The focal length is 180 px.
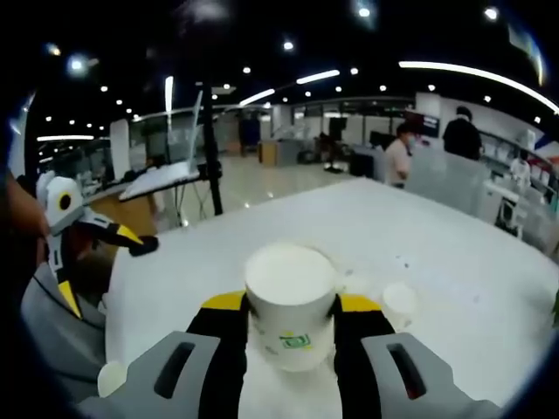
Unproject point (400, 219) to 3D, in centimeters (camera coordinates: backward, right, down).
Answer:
(-54.4, 37.6, 2.5)

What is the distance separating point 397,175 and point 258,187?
246.9cm

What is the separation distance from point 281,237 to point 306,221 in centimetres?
11.3

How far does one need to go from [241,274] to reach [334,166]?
15.783 ft

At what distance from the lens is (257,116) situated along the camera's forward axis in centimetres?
502.7

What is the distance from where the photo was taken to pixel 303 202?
0.684m

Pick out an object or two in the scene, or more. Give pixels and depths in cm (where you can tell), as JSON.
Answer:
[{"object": "held cup", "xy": [290, 284], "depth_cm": 8.9}, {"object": "lone cup", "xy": [112, 377]}, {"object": "stand", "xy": [210, 140], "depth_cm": 60.0}]

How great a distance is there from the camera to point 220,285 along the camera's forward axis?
1.002 feet

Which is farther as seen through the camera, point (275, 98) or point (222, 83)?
point (275, 98)

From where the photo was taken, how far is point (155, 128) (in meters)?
4.109

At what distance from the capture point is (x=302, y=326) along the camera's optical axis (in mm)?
86

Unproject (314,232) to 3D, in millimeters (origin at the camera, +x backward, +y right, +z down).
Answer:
(-482, 66, 54)

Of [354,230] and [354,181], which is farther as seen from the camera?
[354,181]

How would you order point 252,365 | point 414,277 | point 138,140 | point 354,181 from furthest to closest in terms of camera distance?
point 138,140 > point 354,181 > point 414,277 > point 252,365

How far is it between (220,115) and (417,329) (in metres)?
6.102

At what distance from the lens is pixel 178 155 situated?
15.621 feet

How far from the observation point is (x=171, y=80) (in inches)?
117.20

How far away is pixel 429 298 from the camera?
0.242 meters
